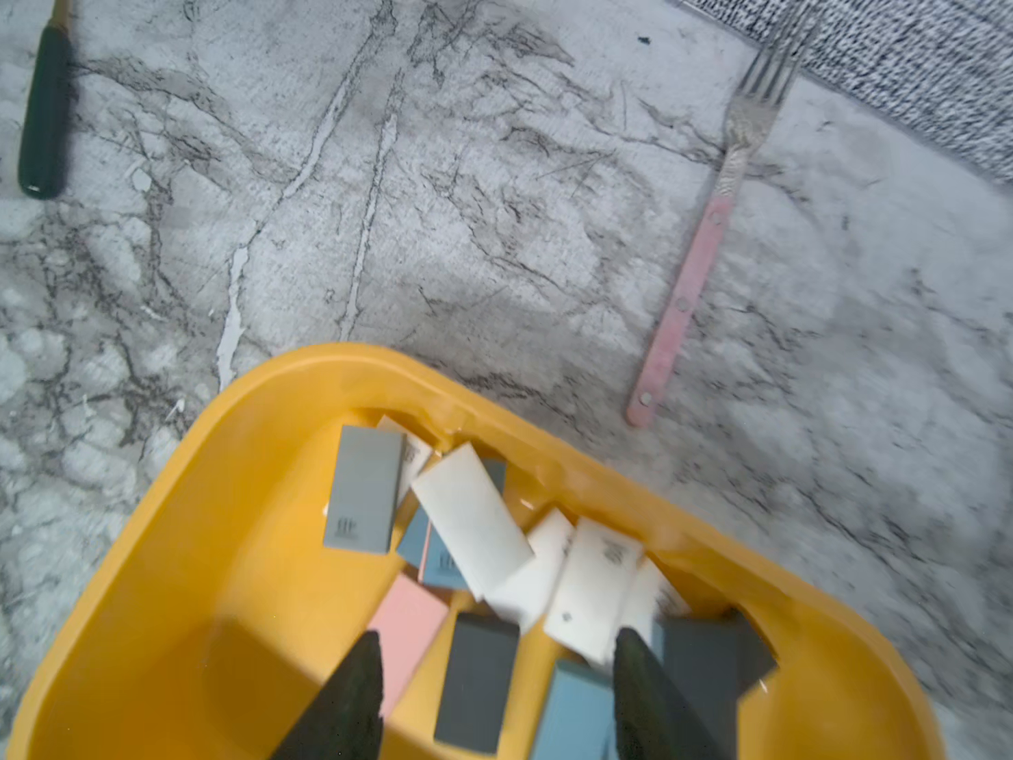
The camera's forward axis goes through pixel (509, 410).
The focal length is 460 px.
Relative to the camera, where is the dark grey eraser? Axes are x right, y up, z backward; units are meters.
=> (-0.009, -0.099, -0.172)
